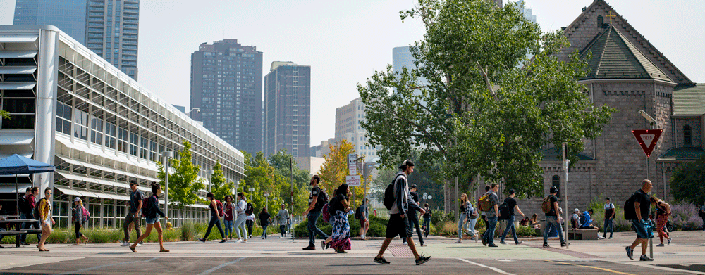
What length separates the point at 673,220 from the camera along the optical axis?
35.7 metres

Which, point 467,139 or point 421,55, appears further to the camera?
point 421,55

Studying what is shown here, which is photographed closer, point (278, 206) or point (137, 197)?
point (137, 197)

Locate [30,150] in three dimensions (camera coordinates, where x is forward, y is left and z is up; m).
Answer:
(28.91, 14.25, -0.56)

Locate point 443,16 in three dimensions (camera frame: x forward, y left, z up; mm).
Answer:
(33750, -4684, 6270)

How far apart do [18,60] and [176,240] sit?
39.6 feet

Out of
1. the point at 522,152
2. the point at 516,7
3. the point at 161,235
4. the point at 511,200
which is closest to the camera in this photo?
the point at 161,235

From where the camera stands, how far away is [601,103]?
4491cm

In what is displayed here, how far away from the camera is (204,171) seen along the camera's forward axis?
64625 millimetres

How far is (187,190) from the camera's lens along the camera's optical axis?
4122 cm

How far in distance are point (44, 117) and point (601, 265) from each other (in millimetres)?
25203

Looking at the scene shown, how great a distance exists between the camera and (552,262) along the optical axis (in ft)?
40.5

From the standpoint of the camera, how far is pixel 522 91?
28.0 metres

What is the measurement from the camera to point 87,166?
33.3 meters

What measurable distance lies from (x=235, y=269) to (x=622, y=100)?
135 ft

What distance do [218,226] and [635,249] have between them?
41.9ft

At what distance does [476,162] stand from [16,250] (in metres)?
18.3

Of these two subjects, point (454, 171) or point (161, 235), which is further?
point (454, 171)

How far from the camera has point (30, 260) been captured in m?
11.9

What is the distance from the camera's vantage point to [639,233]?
13102 mm

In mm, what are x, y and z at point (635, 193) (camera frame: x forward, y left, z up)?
(13352, -5790, -1154)

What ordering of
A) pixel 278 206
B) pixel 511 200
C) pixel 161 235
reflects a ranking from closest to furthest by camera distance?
1. pixel 161 235
2. pixel 511 200
3. pixel 278 206

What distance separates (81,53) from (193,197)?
13.0 meters
